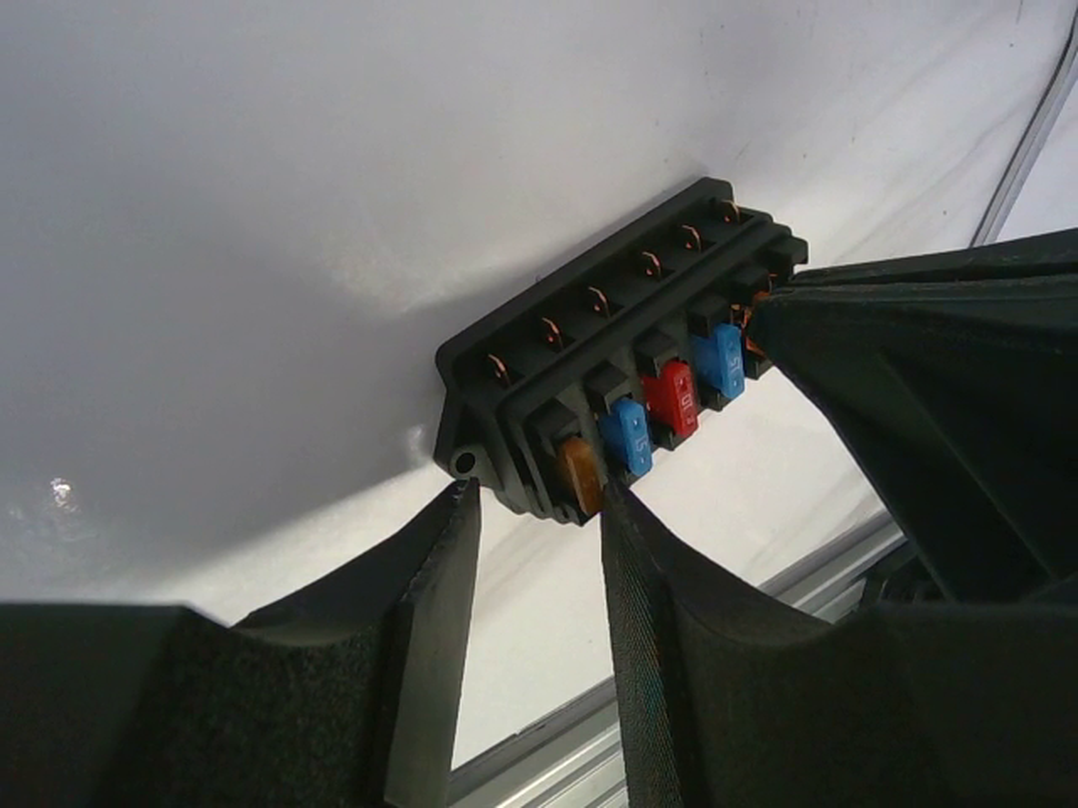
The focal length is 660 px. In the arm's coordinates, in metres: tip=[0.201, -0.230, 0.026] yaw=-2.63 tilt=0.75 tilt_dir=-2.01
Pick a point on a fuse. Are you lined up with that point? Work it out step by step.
Fuse: pixel (624, 430)
Where the gripper would land if lowered vertically: (510, 484)
Gap right in the image ≈ 0.022 m
Gap up in the image ≈ 0.013 m
Image right, in the arm's axes = (cos(yaw), sin(yaw)) = (cos(-2.63), sin(-2.63)) = (-0.872, -0.490)
Image up, in the arm's axes = (-sin(yaw), cos(yaw)) = (0.490, -0.872)
Move = gap right × image right + gap up × image up = 0.022 × (-0.872, -0.490) + 0.013 × (0.490, -0.872) = (-0.013, -0.022) m
Target = tip + move = (0.201, -0.230) + (-0.013, -0.022) = (0.188, -0.252) m
Length of the move = √((-0.013)² + (-0.022)²) = 0.026 m
Lined up (within 0.02 m)? 0.026 ≥ 0.02, so no
